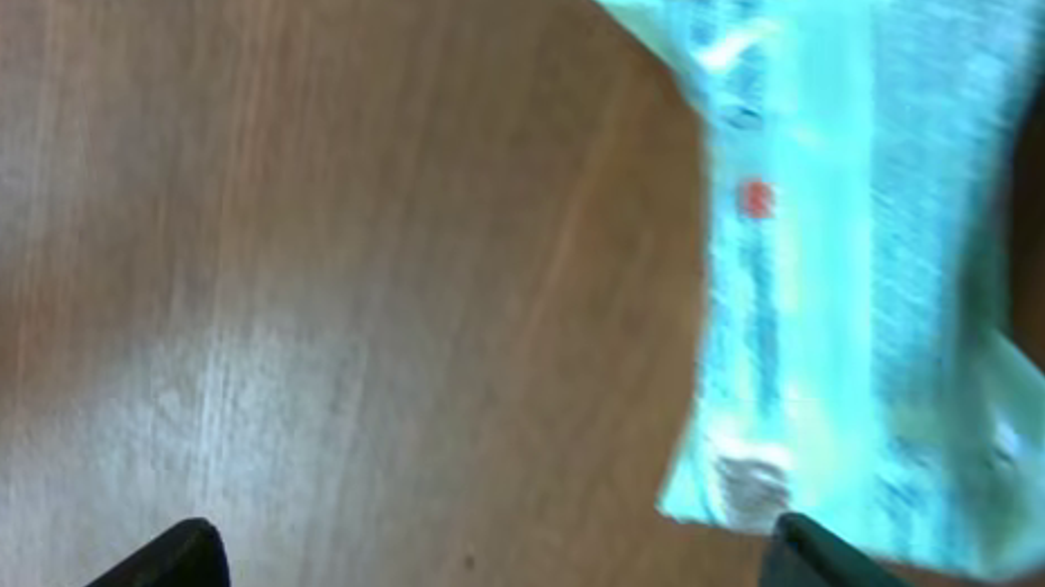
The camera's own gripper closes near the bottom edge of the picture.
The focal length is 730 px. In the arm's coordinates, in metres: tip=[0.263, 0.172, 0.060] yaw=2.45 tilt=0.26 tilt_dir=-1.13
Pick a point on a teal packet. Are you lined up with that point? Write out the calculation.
Teal packet: pixel (861, 19)
Spot straight below the gripper: (582, 347)
Offset right in the image ≈ 0.039 m
Offset up in the image ≈ 0.067 m
Image right, in the arm's axes = (cos(yaw), sin(yaw)) = (cos(2.45), sin(2.45)) = (-0.770, 0.638)
Image up, in the arm's axes = (-sin(yaw), cos(yaw)) = (-0.638, -0.770)
Move = offset right · image right + offset up · image up = 0.039 · (-0.770, 0.638) + 0.067 · (-0.638, -0.770) = (-0.073, -0.027) m
Goal = tip + move = (0.263, 0.172) + (-0.073, -0.027) = (0.190, 0.145) m
Length of the move = √((-0.073)² + (-0.027)²) = 0.078 m
Lined up (within 0.02 m)? 0.078 ≥ 0.02, so no
